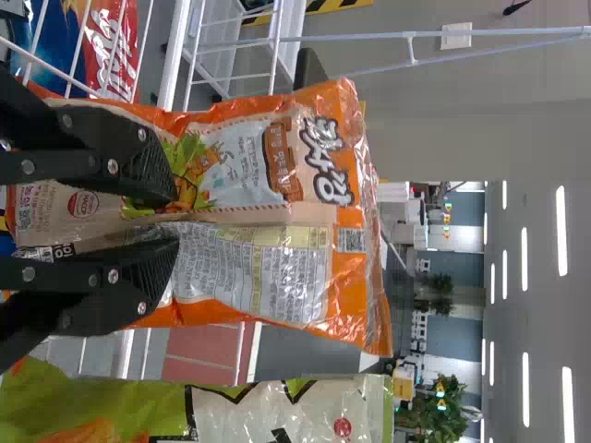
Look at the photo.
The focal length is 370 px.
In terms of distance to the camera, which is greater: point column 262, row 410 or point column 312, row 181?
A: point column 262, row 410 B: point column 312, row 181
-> A
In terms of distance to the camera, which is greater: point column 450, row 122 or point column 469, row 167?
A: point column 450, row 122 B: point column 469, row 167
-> B
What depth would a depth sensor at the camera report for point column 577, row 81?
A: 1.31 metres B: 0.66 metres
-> A
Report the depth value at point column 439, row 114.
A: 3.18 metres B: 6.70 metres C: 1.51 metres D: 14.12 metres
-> C
